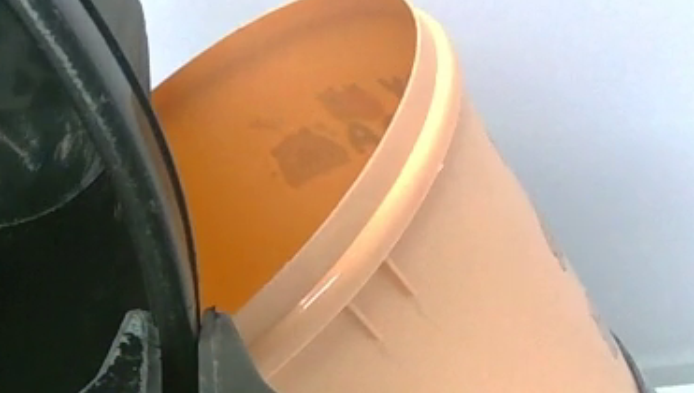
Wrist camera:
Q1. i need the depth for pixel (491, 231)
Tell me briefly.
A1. It's 30.7 cm away.

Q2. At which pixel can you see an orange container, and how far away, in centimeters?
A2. (444, 307), 28.3 cm

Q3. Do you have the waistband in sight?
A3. Nope.

